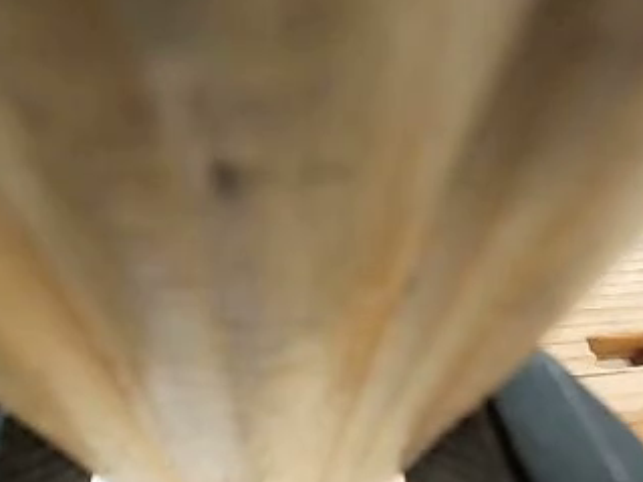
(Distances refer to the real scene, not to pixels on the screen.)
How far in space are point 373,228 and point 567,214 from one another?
0.054 ft

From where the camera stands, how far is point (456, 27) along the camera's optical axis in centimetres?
4.2

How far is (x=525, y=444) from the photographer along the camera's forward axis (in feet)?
0.21

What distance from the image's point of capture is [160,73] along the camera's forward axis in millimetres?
42

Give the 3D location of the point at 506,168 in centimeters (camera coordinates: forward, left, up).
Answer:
(4.9, -1.4, 0.6)

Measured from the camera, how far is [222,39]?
0.04 metres

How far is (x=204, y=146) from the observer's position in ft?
0.15

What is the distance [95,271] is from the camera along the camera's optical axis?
2.08 inches

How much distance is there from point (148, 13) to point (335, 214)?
2.1cm

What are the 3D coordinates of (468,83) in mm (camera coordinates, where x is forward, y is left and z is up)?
(45, -11, 11)

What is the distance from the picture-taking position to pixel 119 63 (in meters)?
0.04

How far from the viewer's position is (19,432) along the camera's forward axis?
6.5cm

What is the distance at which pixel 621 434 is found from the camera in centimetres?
6.6

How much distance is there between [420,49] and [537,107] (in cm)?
1.0

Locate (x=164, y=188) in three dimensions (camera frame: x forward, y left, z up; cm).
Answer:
(4.7, 1.2, 0.4)

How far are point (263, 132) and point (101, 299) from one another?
0.077 ft

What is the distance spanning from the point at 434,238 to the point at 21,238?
0.115 ft
